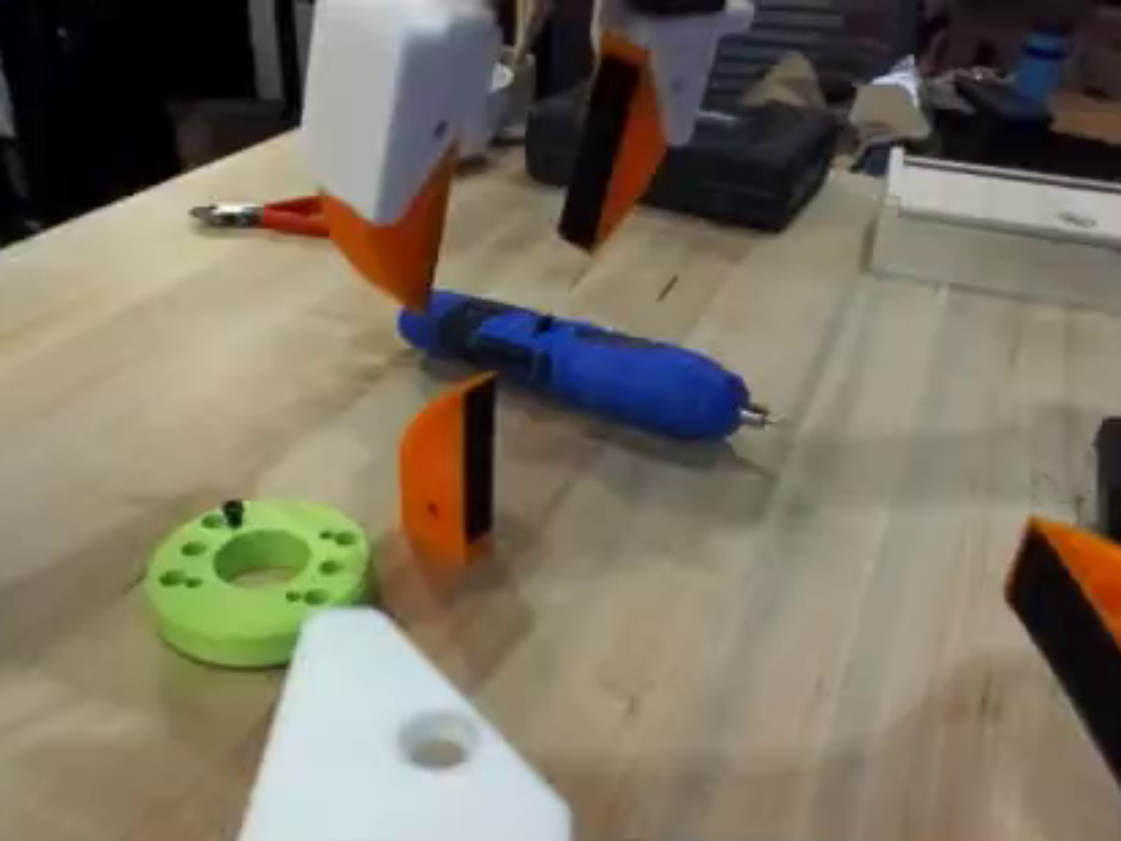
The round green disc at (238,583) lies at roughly 412 millimeters from the camera.
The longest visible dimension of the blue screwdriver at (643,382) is 220 millimeters.
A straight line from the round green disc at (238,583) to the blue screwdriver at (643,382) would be 222 millimeters long.
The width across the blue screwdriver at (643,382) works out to 43 millimeters.
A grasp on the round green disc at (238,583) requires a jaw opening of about 86 millimeters.
